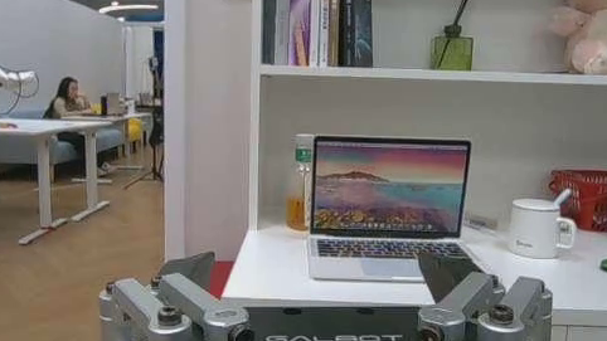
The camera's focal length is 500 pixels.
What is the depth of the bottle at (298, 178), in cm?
106.8
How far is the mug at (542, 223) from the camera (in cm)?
92.9
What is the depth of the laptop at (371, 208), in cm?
97.4
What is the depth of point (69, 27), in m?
6.14
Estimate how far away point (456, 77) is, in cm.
85.6
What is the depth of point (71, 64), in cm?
643.2
